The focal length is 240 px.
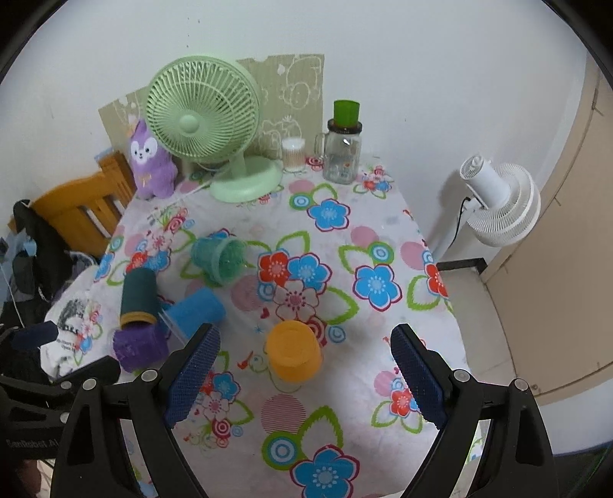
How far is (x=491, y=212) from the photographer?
527 millimetres

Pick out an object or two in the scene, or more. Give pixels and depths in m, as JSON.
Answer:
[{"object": "green desk fan", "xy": [215, 126], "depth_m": 0.305}, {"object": "small container", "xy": [293, 154], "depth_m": 0.509}, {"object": "orange cup", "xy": [293, 355], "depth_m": 0.229}, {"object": "purple plush toy", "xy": [150, 162], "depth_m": 0.443}, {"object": "green lid", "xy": [346, 113], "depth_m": 0.388}, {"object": "white fan", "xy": [498, 203], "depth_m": 0.497}]

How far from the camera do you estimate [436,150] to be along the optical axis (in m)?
0.59

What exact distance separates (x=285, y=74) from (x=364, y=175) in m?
0.32

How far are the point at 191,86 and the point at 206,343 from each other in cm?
34.7

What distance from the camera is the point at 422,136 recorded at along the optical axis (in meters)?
0.56

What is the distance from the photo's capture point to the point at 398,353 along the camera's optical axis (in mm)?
103

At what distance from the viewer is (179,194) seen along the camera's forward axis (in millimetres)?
523

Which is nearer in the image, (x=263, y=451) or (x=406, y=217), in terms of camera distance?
(x=263, y=451)

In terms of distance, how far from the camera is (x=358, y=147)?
1.458 ft

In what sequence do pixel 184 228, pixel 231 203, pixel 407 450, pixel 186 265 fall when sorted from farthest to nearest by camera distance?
1. pixel 231 203
2. pixel 184 228
3. pixel 186 265
4. pixel 407 450

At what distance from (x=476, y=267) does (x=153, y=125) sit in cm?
166.2

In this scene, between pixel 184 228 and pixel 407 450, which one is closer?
pixel 407 450

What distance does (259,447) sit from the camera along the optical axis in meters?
0.23

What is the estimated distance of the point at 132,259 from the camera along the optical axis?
0.41 metres

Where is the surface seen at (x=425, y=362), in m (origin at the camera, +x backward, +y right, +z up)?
(-0.078, 0.048, -0.039)

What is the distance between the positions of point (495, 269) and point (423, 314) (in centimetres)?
114.1

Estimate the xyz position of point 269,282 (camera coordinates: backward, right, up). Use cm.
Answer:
(-36.9, -5.5, -3.3)
